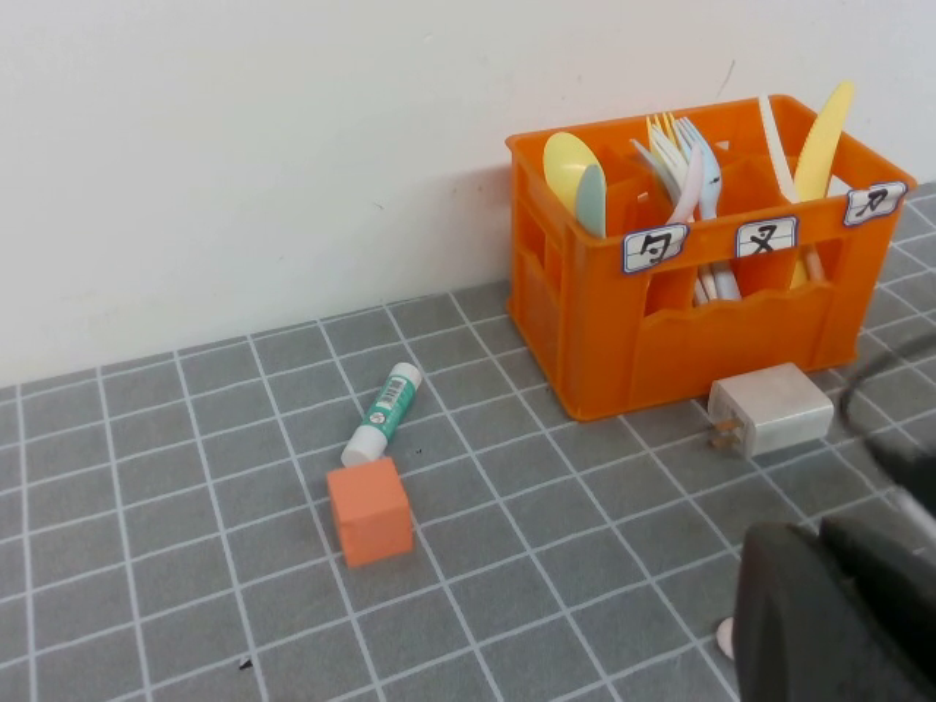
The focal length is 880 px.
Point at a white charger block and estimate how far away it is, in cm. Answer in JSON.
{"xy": [771, 411], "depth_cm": 51.7}
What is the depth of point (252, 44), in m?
0.523
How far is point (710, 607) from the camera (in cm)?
44.4
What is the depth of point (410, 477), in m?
0.519
